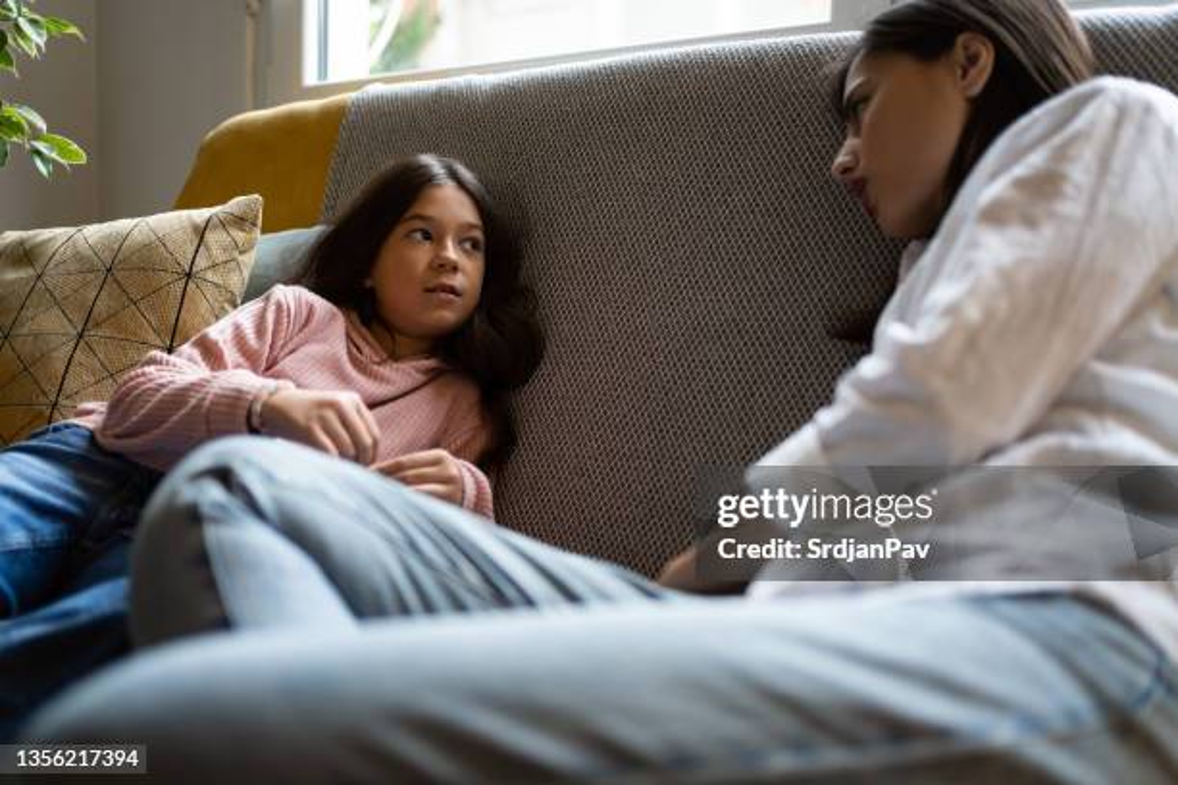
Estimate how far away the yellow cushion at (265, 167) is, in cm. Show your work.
Edges: (175, 207), (347, 93)
True size ≈ 31.7 cm
Size in the image = √((347 - 175)² + (207 - 93)²) = 206 px
Focal length ≈ 1120 px
Depth = focal length · true size / size in the image = 1120 · 31.7 / 206 = 172.3 cm
